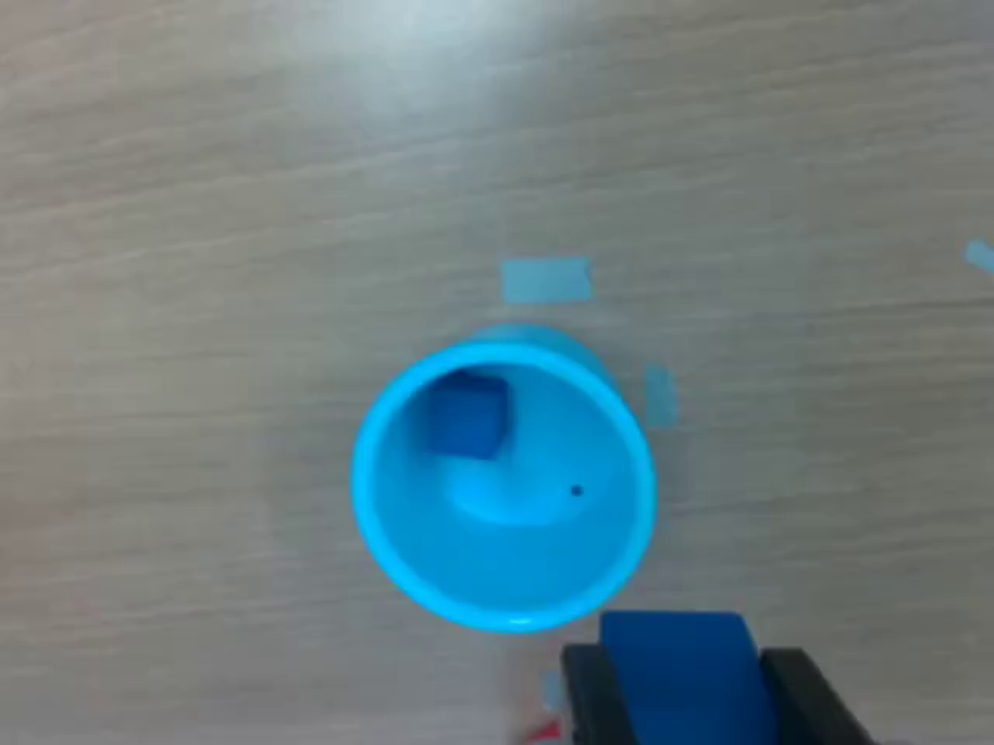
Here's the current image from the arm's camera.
[request] What is the 3D position of the blue cup relative to the camera, given as x, y, z in centimeters with axes x right, y up, z forward?
[reply] (0.9, -6.4, 36.8)
